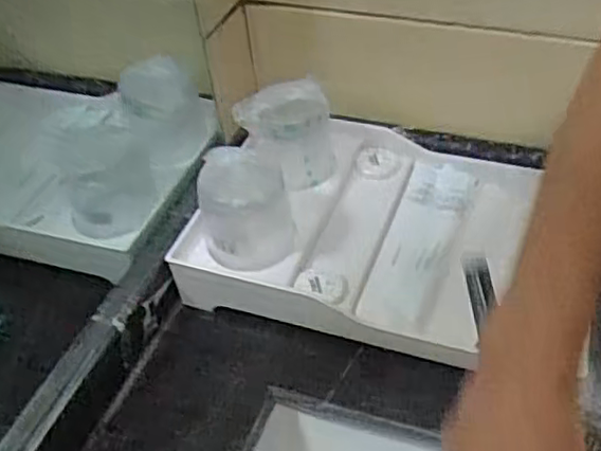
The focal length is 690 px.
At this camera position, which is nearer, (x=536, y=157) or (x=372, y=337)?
(x=372, y=337)

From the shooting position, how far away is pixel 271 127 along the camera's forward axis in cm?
59.3

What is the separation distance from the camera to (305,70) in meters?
0.685

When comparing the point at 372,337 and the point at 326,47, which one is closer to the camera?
the point at 372,337

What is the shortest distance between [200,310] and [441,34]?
0.313 metres

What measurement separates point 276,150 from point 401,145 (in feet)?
0.416

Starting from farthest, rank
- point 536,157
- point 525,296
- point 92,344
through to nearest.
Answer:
point 536,157, point 92,344, point 525,296

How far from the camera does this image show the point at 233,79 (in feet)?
2.295

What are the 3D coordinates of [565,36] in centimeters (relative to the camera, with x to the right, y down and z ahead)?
(22.1, -15.8, 56.8)

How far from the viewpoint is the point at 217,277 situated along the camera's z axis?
1.784 ft

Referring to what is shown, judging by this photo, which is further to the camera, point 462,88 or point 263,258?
point 462,88

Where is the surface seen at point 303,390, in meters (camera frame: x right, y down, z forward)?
(0.002, 0.126, 0.529)

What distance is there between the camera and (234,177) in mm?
529

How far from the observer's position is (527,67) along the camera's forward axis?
0.606 metres

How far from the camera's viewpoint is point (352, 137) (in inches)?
26.06

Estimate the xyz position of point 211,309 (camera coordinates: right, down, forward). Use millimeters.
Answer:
(-75, 71, 585)

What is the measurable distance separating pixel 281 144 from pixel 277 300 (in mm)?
141

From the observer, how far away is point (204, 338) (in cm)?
56.4

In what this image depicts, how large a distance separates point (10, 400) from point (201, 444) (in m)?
0.159

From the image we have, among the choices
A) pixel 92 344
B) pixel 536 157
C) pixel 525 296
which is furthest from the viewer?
pixel 536 157

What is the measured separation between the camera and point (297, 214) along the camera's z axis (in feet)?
1.933

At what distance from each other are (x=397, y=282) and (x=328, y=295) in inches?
2.30

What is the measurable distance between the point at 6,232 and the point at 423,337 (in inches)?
14.46
